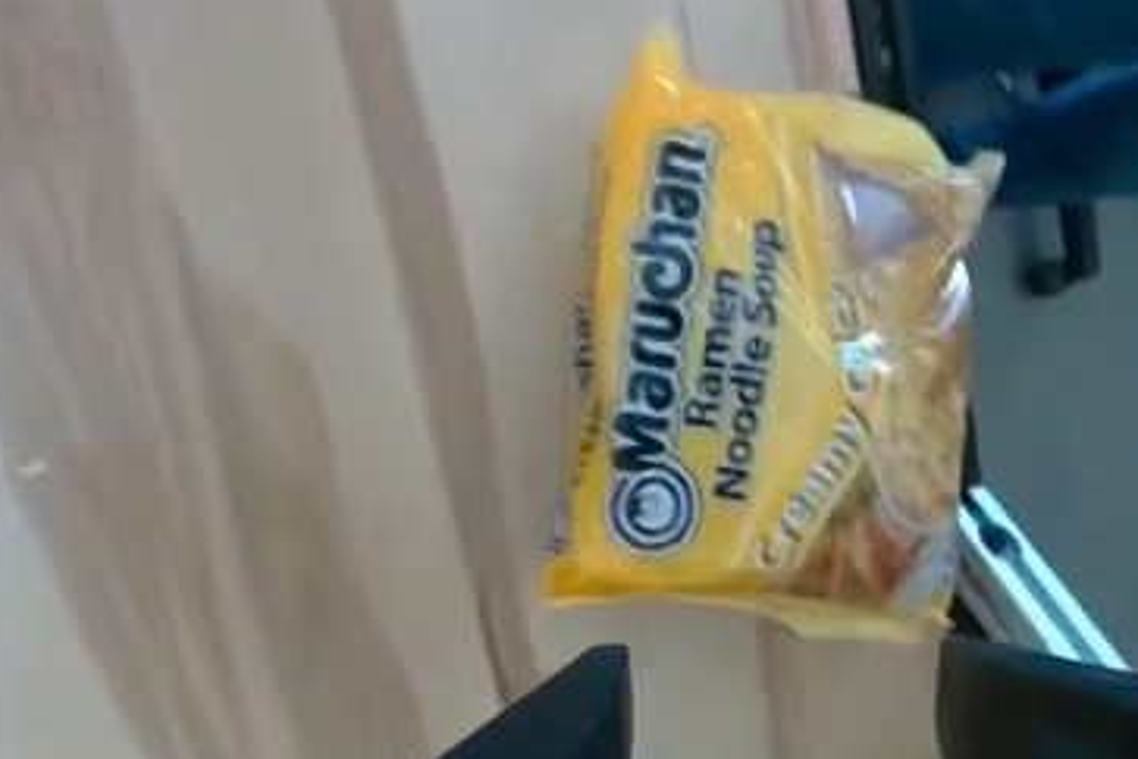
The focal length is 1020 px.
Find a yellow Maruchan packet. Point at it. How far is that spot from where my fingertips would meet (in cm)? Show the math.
Where the fingertips would meet: at (783, 692), depth: about 11.0 cm
Yellow Maruchan packet: at (775, 343), depth: about 24.0 cm
Ahead = object depth - fingertip depth = 24.0 - 11.0 = 13.0 cm
Right of the fingertips: about 1.0 cm
Down from the fingertips: about -5.9 cm
Distance = sqrt(ahead^2 + right^2 + down^2) = sqrt(13.0^2 + 1.0^2 + (-5.9)^2) = 14.3 cm
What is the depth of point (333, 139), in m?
0.228
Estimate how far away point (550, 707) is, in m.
0.089
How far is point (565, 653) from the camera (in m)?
0.262
